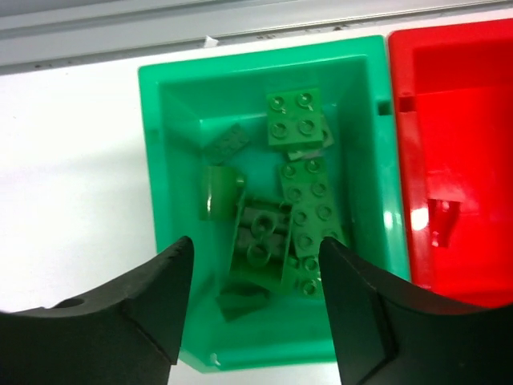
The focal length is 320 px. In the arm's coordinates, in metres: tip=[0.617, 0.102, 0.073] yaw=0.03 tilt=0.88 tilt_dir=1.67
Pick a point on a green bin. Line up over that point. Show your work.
Green bin: at (172, 160)
Where the gripper would land: (262, 236)
Offset right in the image ≈ -0.044 m
Offset up in the image ≈ 0.041 m
Image right, in the arm's axes = (cos(yaw), sin(yaw)) = (cos(0.03), sin(0.03)) = (1.000, 0.030)
Image up, in the arm's axes = (-sin(yaw), cos(yaw)) = (-0.030, 1.000)
Move = offset right · image right + offset up · image up = -0.044 · (1.000, 0.030) + 0.041 · (-0.030, 1.000) = (-0.045, 0.040) m
New position = tip + move = (0.617, 0.102) + (-0.045, 0.040) = (0.572, 0.142) m
Distance to move = √((-0.045)² + 0.040²) = 0.060 m
Lined up before moving (within 0.02 m)? 0.060 ≥ 0.02, so no
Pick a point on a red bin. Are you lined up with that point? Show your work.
Red bin: at (457, 144)
Where the gripper would land: (262, 236)
Offset right in the image ≈ 0.134 m
Offset up in the image ≈ 0.059 m
Image right, in the arm's axes = (cos(yaw), sin(yaw)) = (cos(0.03), sin(0.03)) = (1.000, 0.030)
Image up, in the arm's axes = (-sin(yaw), cos(yaw)) = (-0.030, 1.000)
Move = offset right · image right + offset up · image up = 0.134 · (1.000, 0.030) + 0.059 · (-0.030, 1.000) = (0.132, 0.063) m
New position = tip + move = (0.617, 0.102) + (0.132, 0.063) = (0.749, 0.165) m
Distance to move = √(0.132² + 0.063²) = 0.146 m
Lined up (within 0.02 m)? 0.146 ≥ 0.02, so no
